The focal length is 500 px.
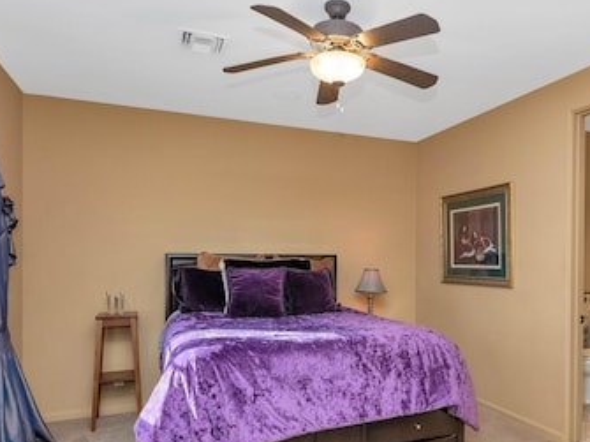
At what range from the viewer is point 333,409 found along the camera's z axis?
2.42m

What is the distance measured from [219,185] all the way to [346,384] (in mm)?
2708

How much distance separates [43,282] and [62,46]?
1886 mm

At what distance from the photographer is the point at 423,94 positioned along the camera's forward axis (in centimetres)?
385

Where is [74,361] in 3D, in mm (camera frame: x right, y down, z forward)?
(-1775, 1175, 4281)

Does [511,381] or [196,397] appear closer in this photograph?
[196,397]

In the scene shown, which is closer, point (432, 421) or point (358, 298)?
point (432, 421)

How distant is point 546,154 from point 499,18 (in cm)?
130

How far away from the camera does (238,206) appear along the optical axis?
4.77 meters

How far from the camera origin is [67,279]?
4331mm

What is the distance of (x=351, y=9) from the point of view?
8.67 feet

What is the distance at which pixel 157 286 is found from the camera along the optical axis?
14.8ft

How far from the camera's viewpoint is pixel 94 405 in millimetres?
3963

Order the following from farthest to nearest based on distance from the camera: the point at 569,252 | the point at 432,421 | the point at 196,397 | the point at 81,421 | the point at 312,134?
the point at 312,134 > the point at 81,421 > the point at 569,252 > the point at 432,421 > the point at 196,397

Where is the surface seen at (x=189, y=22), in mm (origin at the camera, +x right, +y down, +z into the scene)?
(-551, -1073, 2943)

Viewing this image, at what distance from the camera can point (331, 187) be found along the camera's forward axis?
5.07 m

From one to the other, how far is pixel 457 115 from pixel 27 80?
3.40m

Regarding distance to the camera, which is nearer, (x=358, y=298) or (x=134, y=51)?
(x=134, y=51)

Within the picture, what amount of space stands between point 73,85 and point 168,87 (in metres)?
0.72

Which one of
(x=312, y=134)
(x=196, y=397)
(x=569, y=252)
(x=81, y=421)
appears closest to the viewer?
(x=196, y=397)

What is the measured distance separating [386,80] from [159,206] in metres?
2.25

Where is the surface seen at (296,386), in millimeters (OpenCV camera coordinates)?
(17, 814, 2394)

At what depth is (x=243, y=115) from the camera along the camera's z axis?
4.64 meters
